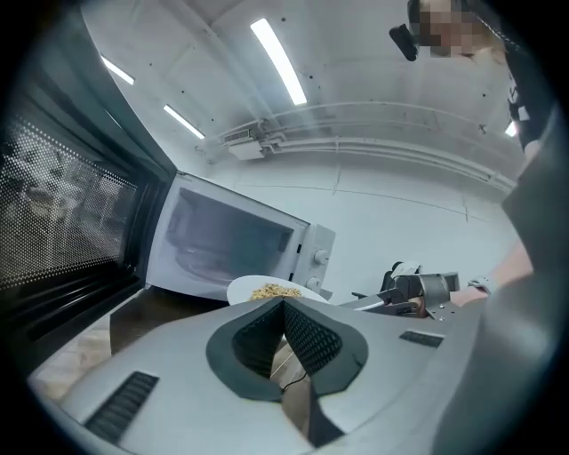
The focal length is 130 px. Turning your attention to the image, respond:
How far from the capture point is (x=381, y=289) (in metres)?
1.376

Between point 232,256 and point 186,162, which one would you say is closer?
point 232,256

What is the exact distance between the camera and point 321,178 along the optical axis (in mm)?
2423

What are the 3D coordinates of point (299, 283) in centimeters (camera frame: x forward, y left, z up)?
(32.5, -3.6, -14.4)

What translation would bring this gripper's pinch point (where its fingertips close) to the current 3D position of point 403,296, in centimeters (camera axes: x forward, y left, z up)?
(0.9, -13.4, -2.9)

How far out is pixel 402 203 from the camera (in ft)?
5.629

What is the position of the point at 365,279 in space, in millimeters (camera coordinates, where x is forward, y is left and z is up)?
(1673, -1154, -743)

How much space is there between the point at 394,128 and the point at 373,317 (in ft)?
10.319

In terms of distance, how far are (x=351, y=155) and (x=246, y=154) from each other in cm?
241.3

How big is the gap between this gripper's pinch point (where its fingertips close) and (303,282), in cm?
23.6

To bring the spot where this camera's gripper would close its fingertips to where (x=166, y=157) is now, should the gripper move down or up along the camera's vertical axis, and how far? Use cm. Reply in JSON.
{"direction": "up", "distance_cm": 16.2}

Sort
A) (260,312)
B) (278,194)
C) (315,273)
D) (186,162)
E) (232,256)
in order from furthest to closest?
(186,162) > (278,194) > (232,256) > (315,273) > (260,312)

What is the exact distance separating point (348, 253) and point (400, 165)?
1.890 m

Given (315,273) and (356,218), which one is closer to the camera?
(315,273)

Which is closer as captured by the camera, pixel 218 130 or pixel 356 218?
pixel 356 218

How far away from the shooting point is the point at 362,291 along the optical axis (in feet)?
5.395

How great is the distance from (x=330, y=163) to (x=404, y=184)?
1.410 meters

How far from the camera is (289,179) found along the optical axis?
8.876 ft

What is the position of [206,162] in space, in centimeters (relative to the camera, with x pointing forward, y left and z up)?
(395.7, 268.0, 224.8)

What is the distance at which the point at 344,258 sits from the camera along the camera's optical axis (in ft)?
6.180

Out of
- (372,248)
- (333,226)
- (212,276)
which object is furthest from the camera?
(333,226)

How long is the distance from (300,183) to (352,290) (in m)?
2.090

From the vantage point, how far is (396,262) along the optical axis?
1402 millimetres

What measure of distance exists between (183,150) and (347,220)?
476.7 cm

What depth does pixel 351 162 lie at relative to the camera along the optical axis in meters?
2.261

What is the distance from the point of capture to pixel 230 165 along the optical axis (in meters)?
3.797

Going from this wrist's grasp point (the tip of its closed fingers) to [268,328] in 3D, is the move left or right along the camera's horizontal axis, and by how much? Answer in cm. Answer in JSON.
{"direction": "left", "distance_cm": 1.9}
